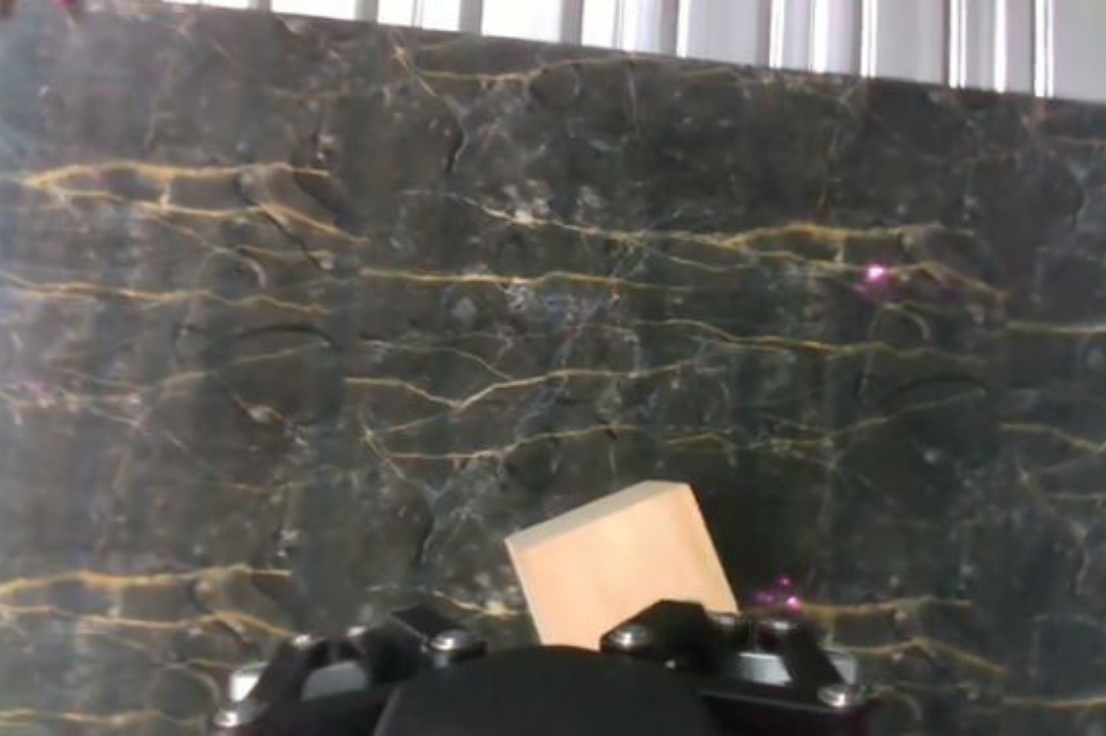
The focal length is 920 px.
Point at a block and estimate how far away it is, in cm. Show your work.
Pixel: (620, 554)
Edge pixels: (527, 603), (709, 539)
Apparent size = √((709 − 527)² + (603 − 539)²) = 193 px
Actual size ≈ 6.1 cm
Depth = focal length × actual size ÷ apparent size = 920 × 6.1 ÷ 193 = 29.1 cm
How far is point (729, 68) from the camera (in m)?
0.38
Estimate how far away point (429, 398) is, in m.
0.35
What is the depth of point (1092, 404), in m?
0.38
